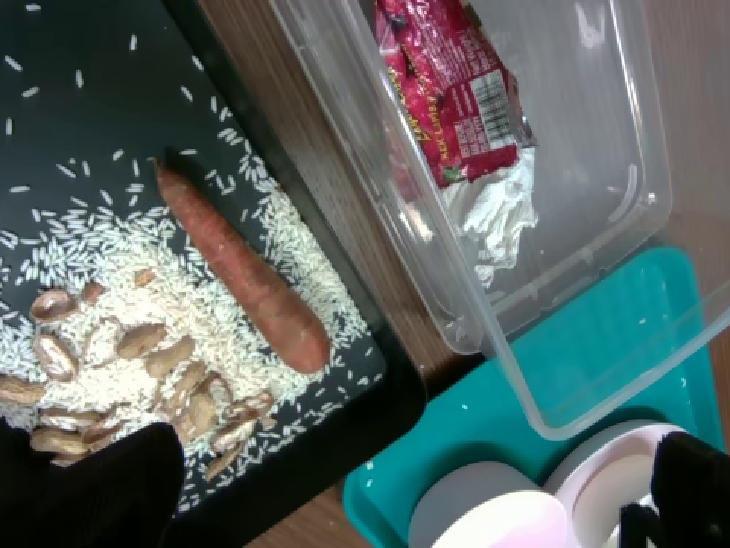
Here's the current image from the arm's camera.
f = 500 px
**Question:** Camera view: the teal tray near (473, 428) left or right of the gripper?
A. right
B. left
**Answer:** A

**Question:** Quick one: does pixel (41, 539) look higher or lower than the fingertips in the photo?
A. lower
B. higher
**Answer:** A

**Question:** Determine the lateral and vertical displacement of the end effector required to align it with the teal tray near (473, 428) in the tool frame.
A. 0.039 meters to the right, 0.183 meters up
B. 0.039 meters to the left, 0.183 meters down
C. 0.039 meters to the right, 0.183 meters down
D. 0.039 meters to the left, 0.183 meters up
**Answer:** C

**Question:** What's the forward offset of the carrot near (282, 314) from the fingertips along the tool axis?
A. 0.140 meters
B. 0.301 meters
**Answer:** A

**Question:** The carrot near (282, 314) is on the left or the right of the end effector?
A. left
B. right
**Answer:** A

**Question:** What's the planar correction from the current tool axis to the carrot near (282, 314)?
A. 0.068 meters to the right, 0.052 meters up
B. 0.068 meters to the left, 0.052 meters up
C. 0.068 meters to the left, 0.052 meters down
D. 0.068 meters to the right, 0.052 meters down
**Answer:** C

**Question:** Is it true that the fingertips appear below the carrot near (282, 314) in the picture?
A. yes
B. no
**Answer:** A

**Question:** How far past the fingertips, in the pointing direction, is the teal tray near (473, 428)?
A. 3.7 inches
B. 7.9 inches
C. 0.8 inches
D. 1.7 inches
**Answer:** B

